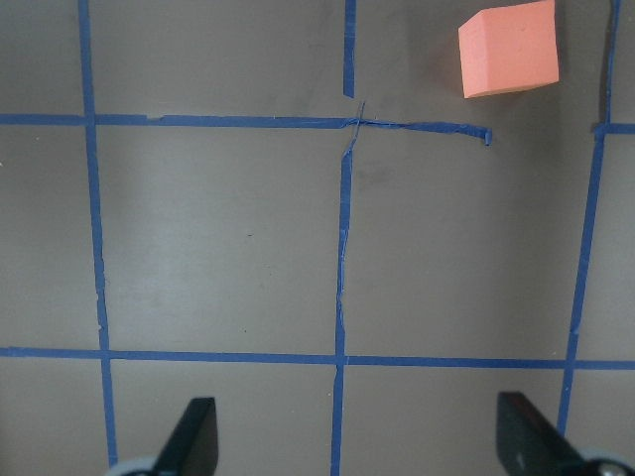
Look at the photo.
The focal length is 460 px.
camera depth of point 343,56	42.1 centimeters
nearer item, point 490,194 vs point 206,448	point 206,448
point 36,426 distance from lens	49.8 centimeters
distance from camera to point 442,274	45.8 centimeters
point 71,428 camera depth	49.7 centimeters
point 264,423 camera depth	49.2 centimeters
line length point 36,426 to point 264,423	24.9 centimeters
